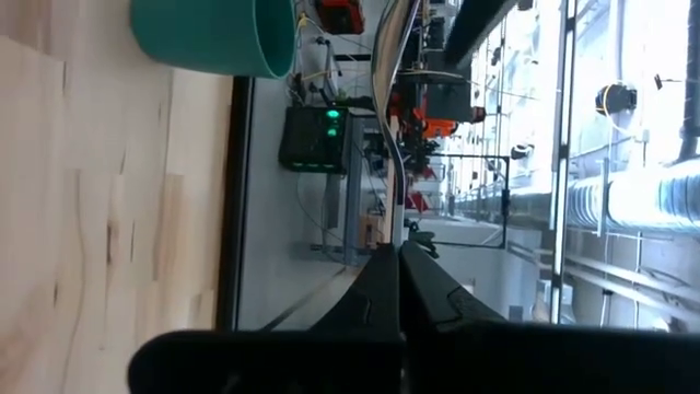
Input: Which is the closer of the two, the spot at pixel [100, 313] or the spot at pixel [648, 229]?
A. the spot at pixel [100, 313]
B. the spot at pixel [648, 229]
Output: A.
Input: Which is the closer of the two, the spot at pixel [426, 169] or the spot at pixel [342, 158]?
A. the spot at pixel [342, 158]
B. the spot at pixel [426, 169]
Output: A.
Input: Which is the closer of the two, the spot at pixel [68, 124] or the spot at pixel [588, 19]?
A. the spot at pixel [68, 124]
B. the spot at pixel [588, 19]
Output: A.
Input: Please determine how far apart the spot at pixel [68, 124] and the spot at pixel [426, 169] are.
A. 4.7 m
B. 2.3 m
Output: A.
Input: Find the distance between the spot at pixel [335, 236] and the camera.
A. 1.9 m
B. 4.1 m
C. 8.9 m
D. 0.9 m
Output: B.
Input: Estimate the true distance between the spot at pixel [342, 158] and the spot at pixel [100, 313].
A. 7.3 m
B. 16.0 m
C. 3.4 m
Output: C.
